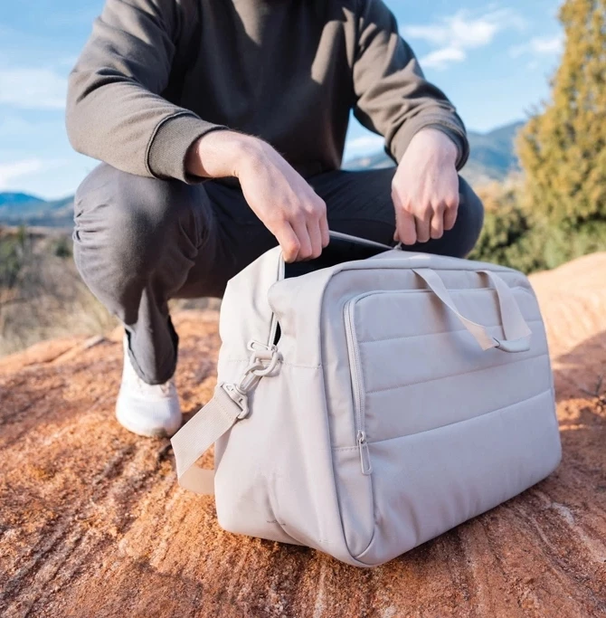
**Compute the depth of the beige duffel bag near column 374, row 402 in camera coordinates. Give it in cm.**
98.2

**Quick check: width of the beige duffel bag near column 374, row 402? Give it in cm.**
44.4

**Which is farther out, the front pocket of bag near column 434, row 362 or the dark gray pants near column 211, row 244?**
dark gray pants

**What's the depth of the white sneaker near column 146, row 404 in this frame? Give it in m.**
1.358

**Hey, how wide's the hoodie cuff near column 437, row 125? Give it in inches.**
3.7

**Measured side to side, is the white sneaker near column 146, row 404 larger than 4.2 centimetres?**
Yes.

